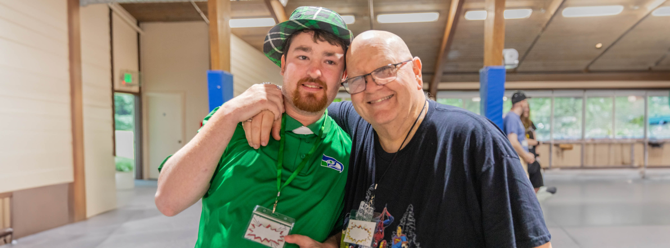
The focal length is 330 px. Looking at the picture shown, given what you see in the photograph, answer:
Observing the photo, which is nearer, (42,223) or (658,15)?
(42,223)

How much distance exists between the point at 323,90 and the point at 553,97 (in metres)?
11.9

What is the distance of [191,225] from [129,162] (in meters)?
2.95

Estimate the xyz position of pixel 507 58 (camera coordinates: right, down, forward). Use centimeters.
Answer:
(314, -118, 601)

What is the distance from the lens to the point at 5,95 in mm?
3721

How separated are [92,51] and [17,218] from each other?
246 centimetres

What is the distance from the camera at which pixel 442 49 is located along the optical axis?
8859mm

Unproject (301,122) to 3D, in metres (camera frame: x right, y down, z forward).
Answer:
(-0.13, -0.01, 1.29)

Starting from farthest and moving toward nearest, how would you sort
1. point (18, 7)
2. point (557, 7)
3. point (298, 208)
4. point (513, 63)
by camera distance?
point (557, 7), point (513, 63), point (18, 7), point (298, 208)

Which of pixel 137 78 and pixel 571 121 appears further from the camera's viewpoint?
pixel 571 121

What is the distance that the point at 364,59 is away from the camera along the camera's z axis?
1071mm

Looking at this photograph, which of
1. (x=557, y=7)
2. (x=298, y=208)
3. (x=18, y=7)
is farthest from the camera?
(x=557, y=7)

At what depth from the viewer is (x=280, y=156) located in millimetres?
1186

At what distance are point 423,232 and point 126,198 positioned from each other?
22.0 ft

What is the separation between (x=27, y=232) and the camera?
416 centimetres

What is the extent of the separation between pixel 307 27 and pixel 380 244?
2.57 feet

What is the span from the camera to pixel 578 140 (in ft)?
35.0

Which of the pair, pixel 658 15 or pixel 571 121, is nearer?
pixel 658 15

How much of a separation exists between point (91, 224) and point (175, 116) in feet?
14.1

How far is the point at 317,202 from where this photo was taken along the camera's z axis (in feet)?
3.90

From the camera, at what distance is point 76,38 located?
4.64m

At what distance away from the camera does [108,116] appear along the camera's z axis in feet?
17.7

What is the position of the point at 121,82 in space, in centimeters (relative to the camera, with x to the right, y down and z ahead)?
(-482, -94, 747)
